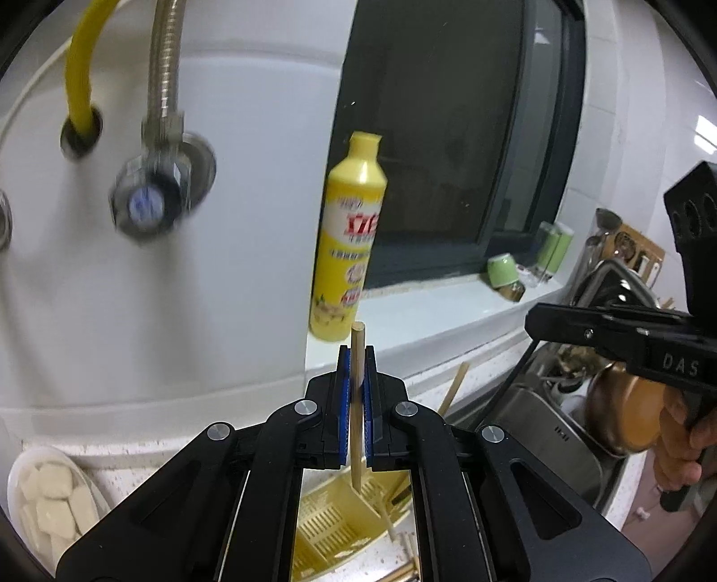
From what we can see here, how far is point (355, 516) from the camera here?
0.22 meters

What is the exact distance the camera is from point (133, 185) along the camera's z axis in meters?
0.07

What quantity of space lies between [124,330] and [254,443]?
0.19 m

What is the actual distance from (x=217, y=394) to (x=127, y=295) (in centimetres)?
14.7

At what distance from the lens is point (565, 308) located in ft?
0.38

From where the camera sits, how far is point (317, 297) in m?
0.32

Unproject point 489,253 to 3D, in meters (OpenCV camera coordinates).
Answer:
(0.321, -0.088, 0.594)

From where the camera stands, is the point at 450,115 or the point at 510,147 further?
the point at 510,147

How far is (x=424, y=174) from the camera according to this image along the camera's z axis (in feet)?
1.28

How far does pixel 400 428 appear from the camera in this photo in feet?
0.24

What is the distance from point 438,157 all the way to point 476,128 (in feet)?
0.34

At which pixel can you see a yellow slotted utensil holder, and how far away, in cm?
[341, 524], 24.2 cm

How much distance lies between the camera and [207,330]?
21.2cm

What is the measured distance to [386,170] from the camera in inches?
14.10

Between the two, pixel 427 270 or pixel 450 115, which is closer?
pixel 450 115

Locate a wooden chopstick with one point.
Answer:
(357, 412)

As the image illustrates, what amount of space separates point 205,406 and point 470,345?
0.45m

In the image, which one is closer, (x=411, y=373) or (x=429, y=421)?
(x=429, y=421)

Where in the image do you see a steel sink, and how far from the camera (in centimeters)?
(551, 439), 44.5 centimeters

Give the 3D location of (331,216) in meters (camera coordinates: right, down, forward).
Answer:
(-0.021, -0.072, 0.262)
